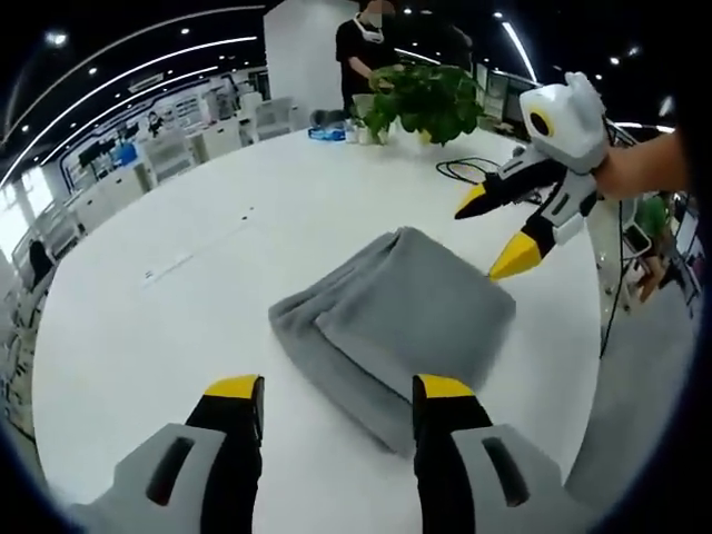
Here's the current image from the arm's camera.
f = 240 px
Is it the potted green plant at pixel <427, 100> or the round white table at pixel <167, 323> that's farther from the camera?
The potted green plant
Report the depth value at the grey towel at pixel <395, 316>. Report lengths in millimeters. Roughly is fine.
199mm
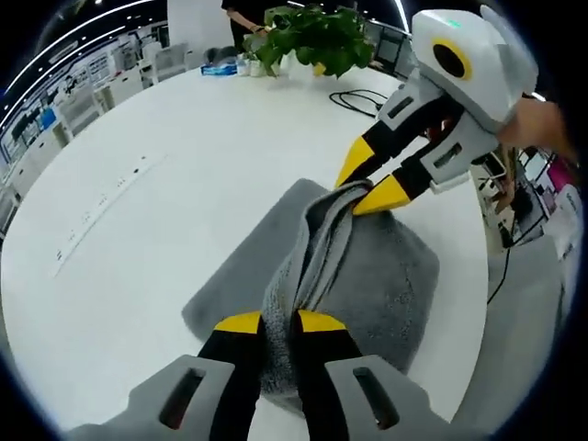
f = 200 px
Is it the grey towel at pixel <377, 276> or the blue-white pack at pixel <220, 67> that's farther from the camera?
The blue-white pack
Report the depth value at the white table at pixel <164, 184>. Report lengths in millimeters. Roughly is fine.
221mm
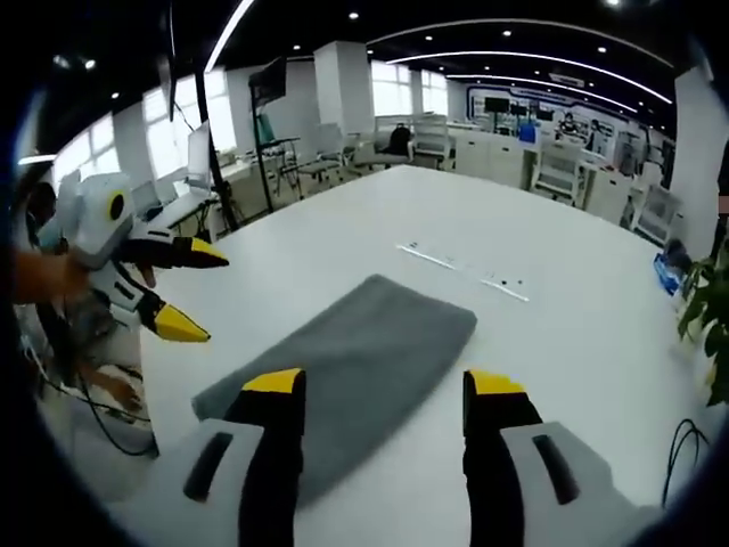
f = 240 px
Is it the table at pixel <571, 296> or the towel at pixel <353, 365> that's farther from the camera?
The table
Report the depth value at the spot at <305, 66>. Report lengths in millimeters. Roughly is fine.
3581mm
